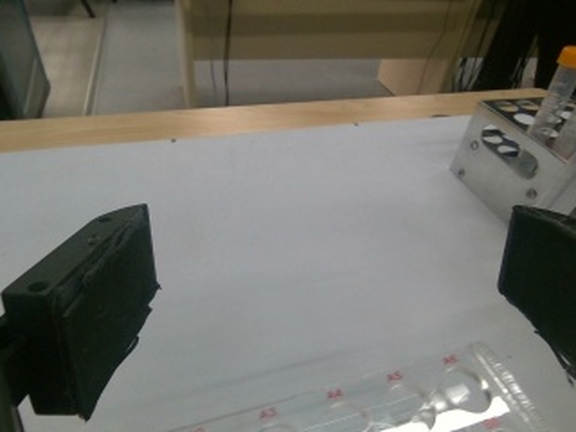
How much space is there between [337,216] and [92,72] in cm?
229.6

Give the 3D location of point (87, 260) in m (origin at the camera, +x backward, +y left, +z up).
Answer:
(-0.068, 0.035, -0.008)

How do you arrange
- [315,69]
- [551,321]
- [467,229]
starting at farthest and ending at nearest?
[315,69]
[467,229]
[551,321]

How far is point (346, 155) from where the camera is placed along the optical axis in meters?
0.390

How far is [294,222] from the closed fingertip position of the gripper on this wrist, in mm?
197

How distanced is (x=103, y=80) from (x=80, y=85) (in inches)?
5.02

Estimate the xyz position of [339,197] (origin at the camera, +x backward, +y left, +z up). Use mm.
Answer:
(-338, -44, 16)

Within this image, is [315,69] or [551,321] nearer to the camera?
[551,321]

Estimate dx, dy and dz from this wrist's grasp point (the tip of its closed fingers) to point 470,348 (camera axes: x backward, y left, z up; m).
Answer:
(-0.043, -0.063, -0.051)

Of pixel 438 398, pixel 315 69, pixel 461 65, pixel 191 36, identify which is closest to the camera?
pixel 438 398

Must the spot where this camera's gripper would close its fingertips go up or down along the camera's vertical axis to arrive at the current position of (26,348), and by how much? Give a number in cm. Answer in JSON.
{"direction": "down", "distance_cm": 1.9}

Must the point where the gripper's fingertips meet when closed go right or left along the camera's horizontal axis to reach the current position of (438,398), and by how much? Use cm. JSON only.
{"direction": "right", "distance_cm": 4.5}

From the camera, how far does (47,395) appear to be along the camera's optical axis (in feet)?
0.210

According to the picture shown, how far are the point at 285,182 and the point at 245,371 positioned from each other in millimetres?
178

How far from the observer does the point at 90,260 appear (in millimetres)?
69

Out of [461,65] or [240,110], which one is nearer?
[240,110]

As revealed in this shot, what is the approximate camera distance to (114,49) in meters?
2.449

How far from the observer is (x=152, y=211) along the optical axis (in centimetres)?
30.3

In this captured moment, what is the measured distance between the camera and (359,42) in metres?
1.567

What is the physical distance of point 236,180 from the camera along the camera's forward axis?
34.3 cm

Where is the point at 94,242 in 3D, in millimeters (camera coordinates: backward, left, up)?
(-74, 37, -5)

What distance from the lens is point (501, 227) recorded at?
32.7 cm

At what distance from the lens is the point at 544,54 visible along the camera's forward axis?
132.9 cm

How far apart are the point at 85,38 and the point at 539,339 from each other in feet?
9.914

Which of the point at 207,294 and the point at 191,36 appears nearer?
the point at 207,294

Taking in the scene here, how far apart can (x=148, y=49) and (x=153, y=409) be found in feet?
8.903

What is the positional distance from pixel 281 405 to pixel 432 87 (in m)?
1.895
